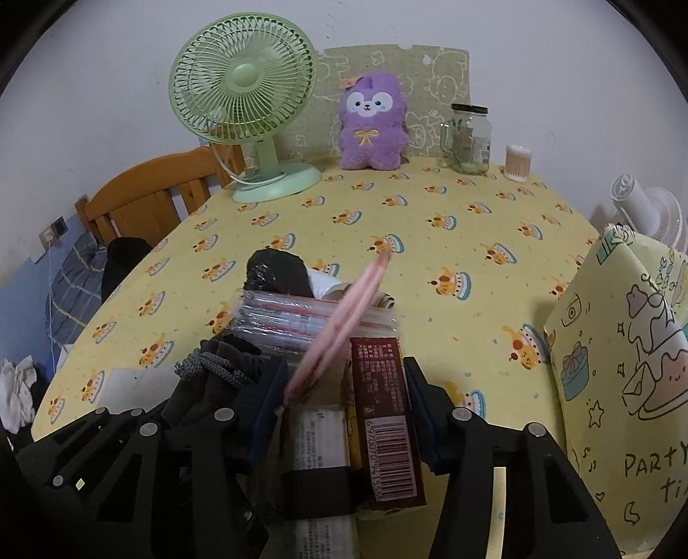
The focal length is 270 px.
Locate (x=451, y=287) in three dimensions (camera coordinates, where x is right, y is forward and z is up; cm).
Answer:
(9.0, 20.5, 0.7)

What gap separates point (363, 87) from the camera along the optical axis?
408 mm

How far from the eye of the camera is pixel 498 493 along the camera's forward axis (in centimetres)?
8.9

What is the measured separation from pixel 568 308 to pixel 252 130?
415 mm

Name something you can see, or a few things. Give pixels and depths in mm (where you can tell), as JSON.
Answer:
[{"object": "party bag", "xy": [624, 379]}, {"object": "brown pack", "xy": [385, 413], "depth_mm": 88}, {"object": "pink pack", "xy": [344, 327]}, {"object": "white pack", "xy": [320, 439], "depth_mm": 83}, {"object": "purple plush toy", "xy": [372, 122], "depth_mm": 411}]

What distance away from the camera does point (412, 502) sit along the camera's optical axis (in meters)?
0.06

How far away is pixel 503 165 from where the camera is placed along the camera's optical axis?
483 mm

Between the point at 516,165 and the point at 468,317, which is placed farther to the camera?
the point at 516,165

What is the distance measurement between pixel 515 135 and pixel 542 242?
40.1cm

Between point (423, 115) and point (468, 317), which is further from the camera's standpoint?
point (423, 115)

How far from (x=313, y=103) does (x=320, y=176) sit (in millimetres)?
214

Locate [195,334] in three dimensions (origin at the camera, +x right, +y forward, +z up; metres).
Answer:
(-0.124, 0.198, -0.032)

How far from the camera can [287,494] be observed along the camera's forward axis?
69 mm

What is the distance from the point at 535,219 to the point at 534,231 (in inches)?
1.70

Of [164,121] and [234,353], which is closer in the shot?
[234,353]

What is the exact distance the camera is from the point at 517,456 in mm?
57

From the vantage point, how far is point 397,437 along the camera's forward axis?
8.1cm

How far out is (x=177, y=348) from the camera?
0.19 meters
